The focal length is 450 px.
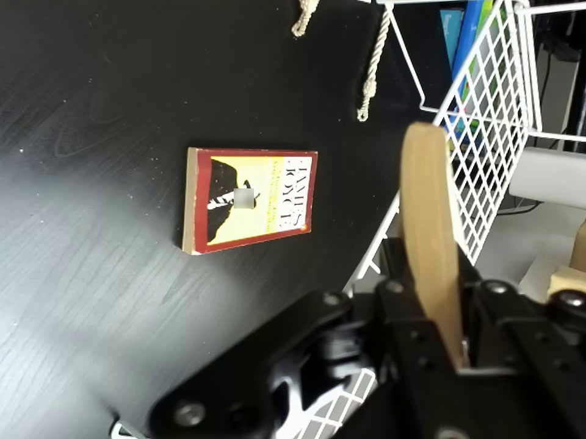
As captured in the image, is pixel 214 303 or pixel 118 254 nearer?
pixel 118 254

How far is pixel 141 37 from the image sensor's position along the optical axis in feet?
1.25

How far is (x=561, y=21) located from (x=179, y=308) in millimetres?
1049

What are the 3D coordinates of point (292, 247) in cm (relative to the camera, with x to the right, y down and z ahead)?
(0.0, 3.8, 59.6)

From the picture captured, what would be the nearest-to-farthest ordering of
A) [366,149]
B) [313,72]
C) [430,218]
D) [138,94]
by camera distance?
[430,218]
[138,94]
[313,72]
[366,149]

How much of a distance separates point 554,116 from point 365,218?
28.25 inches

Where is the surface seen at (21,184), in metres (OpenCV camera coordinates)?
(-0.196, -0.026, 0.346)

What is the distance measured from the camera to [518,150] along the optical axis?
2.017 ft

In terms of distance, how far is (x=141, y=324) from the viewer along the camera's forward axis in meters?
0.45

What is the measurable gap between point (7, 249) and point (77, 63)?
148 millimetres

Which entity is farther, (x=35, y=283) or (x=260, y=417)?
(x=35, y=283)

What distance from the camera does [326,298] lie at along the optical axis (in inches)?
4.67

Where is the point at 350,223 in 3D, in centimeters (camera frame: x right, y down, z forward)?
(9.0, 0.6, 68.9)

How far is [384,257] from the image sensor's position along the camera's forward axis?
6.02 inches

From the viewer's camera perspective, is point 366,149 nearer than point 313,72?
No

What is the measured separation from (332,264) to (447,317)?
1.804ft

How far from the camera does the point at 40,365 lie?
392mm

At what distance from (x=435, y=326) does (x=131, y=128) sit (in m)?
0.35

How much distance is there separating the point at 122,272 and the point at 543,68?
1.16 m

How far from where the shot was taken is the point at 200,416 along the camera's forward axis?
8.3cm

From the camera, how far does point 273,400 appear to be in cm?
9.4

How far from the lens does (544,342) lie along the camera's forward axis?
0.09 metres

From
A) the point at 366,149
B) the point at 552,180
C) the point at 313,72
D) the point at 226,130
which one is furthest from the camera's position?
the point at 552,180
